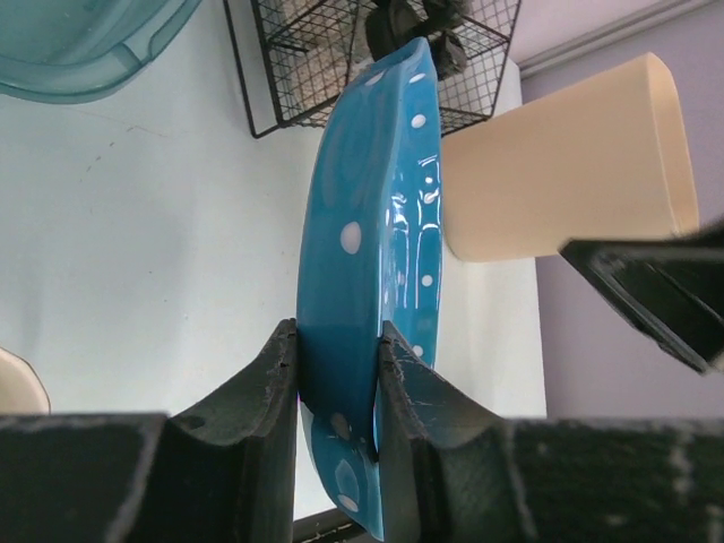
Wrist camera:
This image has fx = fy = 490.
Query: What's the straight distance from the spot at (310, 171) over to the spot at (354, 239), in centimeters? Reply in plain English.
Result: As the crow flies, the spot at (310, 171) to the spot at (354, 239) is 38 centimeters.
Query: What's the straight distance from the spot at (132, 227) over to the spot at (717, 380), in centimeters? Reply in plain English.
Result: As the crow flies, the spot at (132, 227) to the spot at (717, 380) is 83 centimeters.
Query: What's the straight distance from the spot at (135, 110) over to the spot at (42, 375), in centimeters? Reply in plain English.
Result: As the crow flies, the spot at (135, 110) to the spot at (42, 375) is 20 centimeters.
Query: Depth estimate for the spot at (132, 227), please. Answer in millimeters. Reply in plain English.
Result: The spot at (132, 227) has a depth from the camera of 344 millimeters.
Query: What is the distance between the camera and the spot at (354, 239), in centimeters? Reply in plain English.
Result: In this image, the depth of the spot at (354, 239) is roughly 12 centimeters.
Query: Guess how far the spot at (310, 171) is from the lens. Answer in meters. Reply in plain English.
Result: Looking through the camera, the spot at (310, 171) is about 0.49 meters away.
